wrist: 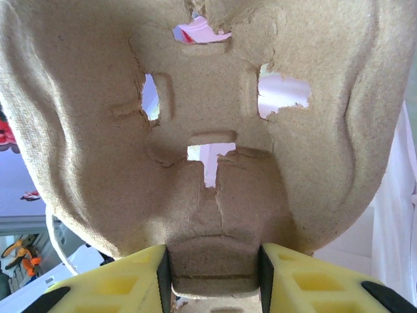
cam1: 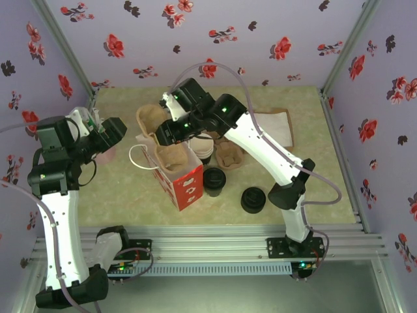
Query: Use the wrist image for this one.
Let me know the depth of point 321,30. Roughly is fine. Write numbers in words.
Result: Seven centimetres.
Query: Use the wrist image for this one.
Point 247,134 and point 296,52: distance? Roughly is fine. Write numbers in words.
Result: Three centimetres.
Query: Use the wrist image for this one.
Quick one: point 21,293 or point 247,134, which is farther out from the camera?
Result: Point 21,293.
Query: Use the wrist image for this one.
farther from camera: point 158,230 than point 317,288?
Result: Yes.
